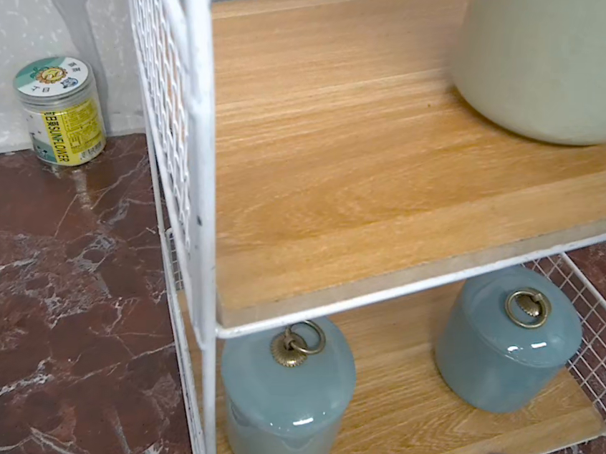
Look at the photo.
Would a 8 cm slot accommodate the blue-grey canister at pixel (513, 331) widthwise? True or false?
false

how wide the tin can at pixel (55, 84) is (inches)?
Somewhere near 3.1 in.

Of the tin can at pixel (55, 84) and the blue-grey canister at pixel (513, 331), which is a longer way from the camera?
I'd go with the tin can.

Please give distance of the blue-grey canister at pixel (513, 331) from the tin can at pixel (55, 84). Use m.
Looks like 0.463 m.

